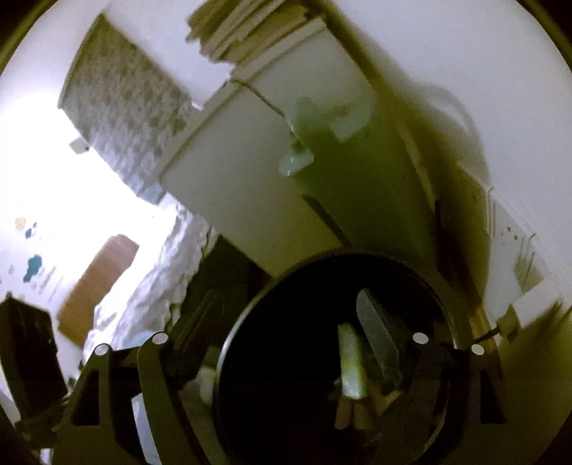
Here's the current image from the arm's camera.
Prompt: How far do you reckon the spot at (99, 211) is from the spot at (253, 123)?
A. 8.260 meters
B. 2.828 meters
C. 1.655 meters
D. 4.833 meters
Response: B.

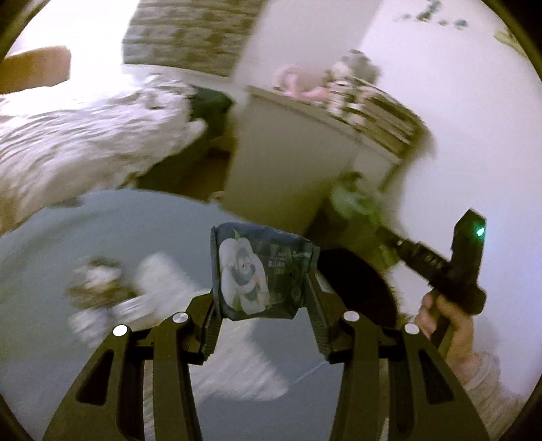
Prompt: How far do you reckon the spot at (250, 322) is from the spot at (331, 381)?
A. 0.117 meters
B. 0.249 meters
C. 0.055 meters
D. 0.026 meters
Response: A.

